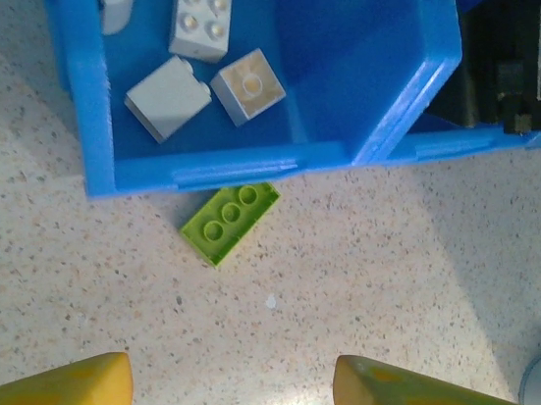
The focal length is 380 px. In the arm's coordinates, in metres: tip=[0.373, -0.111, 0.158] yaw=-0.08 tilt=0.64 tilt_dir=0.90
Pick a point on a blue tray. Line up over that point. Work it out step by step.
Blue tray: pixel (208, 169)
Going straight down, the gripper lands at: (141, 303)
Gap right in the image ≈ 0.023 m
Gap up in the image ≈ 0.071 m
Image right, in the arm's axes = (cos(yaw), sin(yaw)) = (cos(-0.08), sin(-0.08)) = (0.997, -0.080)
Image up, in the arm's axes = (-sin(yaw), cos(yaw)) = (0.080, 0.997)
Move = gap right × image right + gap up × image up = 0.023 × (0.997, -0.080) + 0.071 × (0.080, 0.997) = (0.029, 0.069) m
Target = tip + move = (0.373, -0.111) + (0.029, 0.069) = (0.402, -0.042) m
Distance to move = √(0.029² + 0.069²) = 0.075 m
Lined up before moving (within 0.02 m)? 0.075 ≥ 0.02, so no
